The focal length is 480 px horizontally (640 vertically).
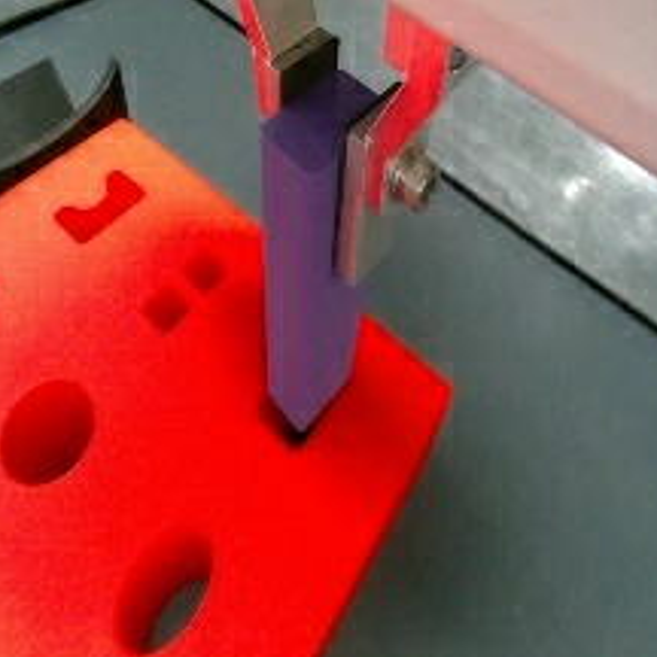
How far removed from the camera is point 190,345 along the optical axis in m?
0.21

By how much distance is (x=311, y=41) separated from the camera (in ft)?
0.43

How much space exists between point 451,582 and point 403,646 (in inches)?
1.26

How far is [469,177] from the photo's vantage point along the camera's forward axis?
0.35 meters

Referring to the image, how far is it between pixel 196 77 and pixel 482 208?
249 mm

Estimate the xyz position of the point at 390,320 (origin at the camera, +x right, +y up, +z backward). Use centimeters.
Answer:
(3.7, 0.4, -29.0)

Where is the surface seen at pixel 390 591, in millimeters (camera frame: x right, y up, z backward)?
(27, -88, -215)

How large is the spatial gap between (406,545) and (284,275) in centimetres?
12.7

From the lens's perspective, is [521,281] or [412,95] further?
[521,281]

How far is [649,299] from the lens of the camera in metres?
0.30

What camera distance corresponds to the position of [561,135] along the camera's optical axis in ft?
1.07

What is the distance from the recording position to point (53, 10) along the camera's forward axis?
429 mm

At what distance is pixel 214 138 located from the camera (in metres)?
0.36

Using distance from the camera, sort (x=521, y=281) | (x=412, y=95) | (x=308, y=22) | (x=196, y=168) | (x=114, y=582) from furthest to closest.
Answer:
(x=196, y=168), (x=521, y=281), (x=114, y=582), (x=308, y=22), (x=412, y=95)

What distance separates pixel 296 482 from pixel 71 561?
8.1cm

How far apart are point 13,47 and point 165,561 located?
1.318 feet

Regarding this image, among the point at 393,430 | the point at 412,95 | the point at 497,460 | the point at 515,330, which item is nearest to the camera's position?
the point at 412,95

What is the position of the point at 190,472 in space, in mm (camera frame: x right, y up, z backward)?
(-52, -41, -178)

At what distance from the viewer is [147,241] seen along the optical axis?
232mm

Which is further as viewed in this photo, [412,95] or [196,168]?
[196,168]

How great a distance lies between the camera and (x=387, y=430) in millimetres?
197

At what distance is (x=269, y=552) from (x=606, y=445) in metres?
0.20
